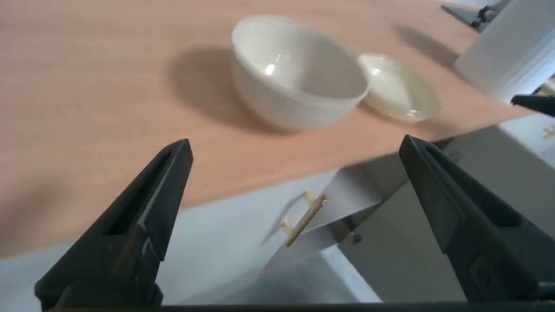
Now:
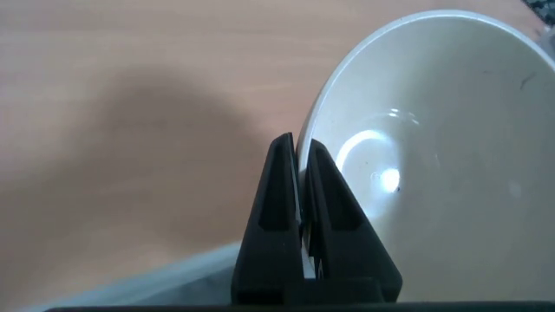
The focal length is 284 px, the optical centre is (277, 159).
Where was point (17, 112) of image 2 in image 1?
[69, 83]
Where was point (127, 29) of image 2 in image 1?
[147, 33]
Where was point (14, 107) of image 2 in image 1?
[66, 81]
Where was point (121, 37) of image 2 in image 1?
[143, 38]
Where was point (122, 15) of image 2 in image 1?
[142, 24]
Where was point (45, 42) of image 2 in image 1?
[83, 40]
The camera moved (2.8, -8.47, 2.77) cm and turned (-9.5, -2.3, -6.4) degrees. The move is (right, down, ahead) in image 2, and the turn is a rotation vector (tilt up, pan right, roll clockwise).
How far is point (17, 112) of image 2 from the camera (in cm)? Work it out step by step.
In image 1: (69, 83)
Lens distortion: small
Corrected for the turn = (69, 83) rotated by (9.5, 2.3, 6.4) degrees = (86, 9)
Parallax in y = 9 - 112 = -103 px
Pixels from centre = 9 - 159 = -150 px
Depth = (focal length * move down - pixels from centre * move ahead) / parallax = (284 * (-8.47) - (-150) * 2.77) / (-103) = (-2405.48 - (-415.5)) / (-103) = -1989.98 / (-103) = 19.3 cm
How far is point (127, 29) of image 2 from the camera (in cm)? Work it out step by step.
In image 1: (147, 33)
Lens distortion: small
Corrected for the turn = (147, 33) rotated by (9.5, 2.3, 6.4) degrees = (167, -40)
Parallax in y = -40 - 29 = -69 px
Pixels from centre = -40 - 159 = -199 px
Depth = (focal length * move down - pixels from centre * move ahead) / parallax = (284 * (-8.47) - (-199) * 2.77) / (-69) = (-2405.48 - (-551.23)) / (-69) = -1854.25 / (-69) = 26.9 cm
